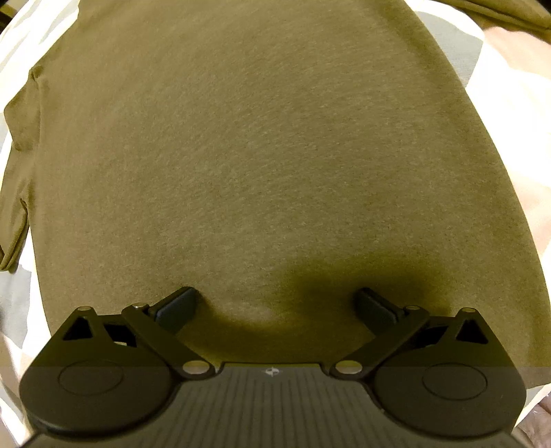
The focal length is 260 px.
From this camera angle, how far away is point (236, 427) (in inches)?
1.52

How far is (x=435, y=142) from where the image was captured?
123 mm

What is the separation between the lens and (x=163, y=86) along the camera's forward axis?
0.155 meters

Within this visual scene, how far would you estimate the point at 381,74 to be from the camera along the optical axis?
0.424 ft

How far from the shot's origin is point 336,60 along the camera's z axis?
0.440ft

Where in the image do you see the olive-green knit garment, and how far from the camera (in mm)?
(261, 155), 141 mm

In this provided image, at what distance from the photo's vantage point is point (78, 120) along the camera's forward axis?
0.547 ft

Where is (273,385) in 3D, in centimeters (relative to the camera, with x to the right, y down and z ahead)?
(0.0, 3.4, 5.1)

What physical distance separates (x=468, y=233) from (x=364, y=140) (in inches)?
3.23

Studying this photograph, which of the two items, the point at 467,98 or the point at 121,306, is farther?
the point at 121,306

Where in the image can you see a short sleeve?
[17,165]

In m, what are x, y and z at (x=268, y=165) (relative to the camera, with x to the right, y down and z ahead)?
(-0.003, -0.038, 0.141)

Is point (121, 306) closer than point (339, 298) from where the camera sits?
No

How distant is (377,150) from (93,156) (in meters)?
0.203

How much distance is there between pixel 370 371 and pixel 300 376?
18 mm

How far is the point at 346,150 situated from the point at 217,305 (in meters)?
0.115

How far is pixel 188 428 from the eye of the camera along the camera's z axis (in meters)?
0.037

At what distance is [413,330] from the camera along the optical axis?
71 mm
